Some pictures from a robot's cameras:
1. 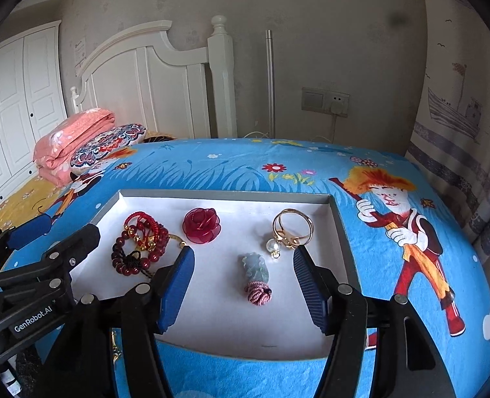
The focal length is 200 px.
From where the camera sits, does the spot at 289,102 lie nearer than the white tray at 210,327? no
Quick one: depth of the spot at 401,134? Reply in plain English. The distance between the camera and the spot at 401,134 comes out to 55.6 centimetres.
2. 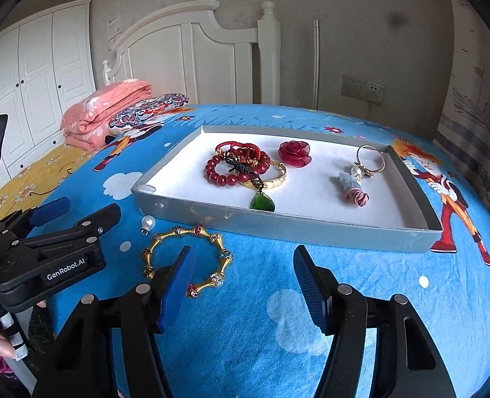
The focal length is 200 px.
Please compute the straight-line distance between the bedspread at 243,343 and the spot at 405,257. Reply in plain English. The bedspread at 243,343 and the spot at 405,257 sit about 15.4 centimetres from each other.
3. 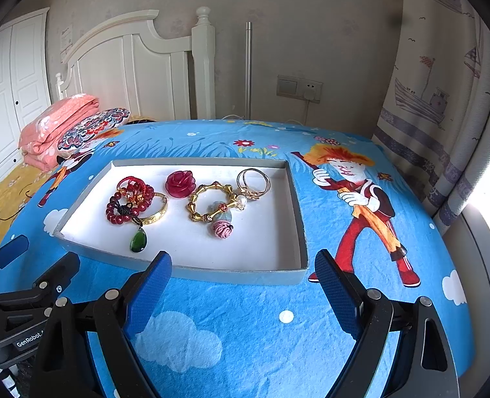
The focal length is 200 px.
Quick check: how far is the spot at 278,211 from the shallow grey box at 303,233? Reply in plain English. The straight-line distance between the spot at 278,211 and the shallow grey box at 303,233 is 6.5 centimetres.
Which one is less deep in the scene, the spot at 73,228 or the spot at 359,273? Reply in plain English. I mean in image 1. Of the spot at 73,228 and the spot at 359,273, nearest the camera position is the spot at 359,273.
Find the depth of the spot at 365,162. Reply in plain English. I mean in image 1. The z-distance from the camera to the spot at 365,162 is 35.7 centimetres.
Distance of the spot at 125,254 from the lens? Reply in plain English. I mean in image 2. Relative to the camera, the spot at 125,254 sits at a depth of 15.2 centimetres.
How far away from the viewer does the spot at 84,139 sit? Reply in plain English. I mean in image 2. By my estimate, the spot at 84,139 is 81.2 centimetres from the camera.
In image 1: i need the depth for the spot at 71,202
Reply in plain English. Looking through the camera, the spot at 71,202 is about 29.7 centimetres away.
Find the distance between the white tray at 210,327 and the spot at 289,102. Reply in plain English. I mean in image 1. The distance from the white tray at 210,327 to the spot at 289,102 is 74.3 centimetres.
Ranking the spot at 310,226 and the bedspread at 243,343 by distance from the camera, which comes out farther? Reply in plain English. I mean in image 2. Of the spot at 310,226 and the bedspread at 243,343, the one with the larger depth is the spot at 310,226.
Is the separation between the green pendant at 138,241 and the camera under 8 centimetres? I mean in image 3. no
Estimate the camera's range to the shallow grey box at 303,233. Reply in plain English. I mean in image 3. From where the picture was taken, the shallow grey box at 303,233 is about 18.3 centimetres away.
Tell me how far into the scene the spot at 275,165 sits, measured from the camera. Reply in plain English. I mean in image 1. The distance from the camera to the spot at 275,165 is 35.2 centimetres.
